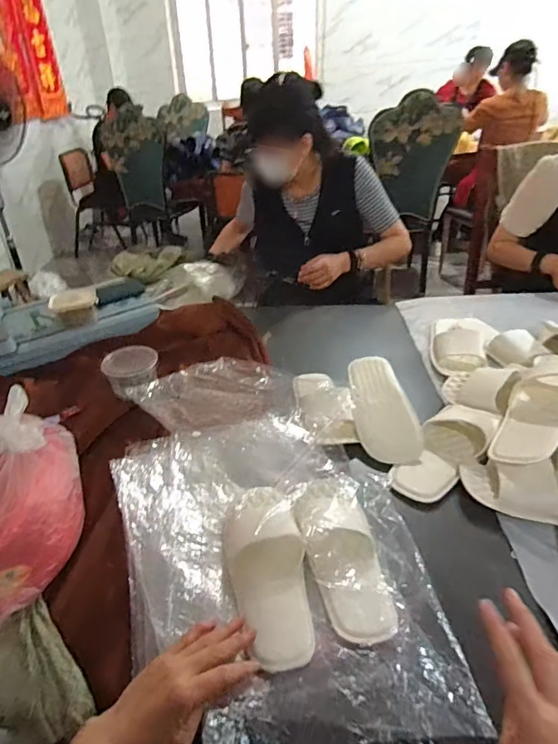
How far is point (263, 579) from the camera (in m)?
0.585
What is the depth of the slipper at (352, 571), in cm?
62.6
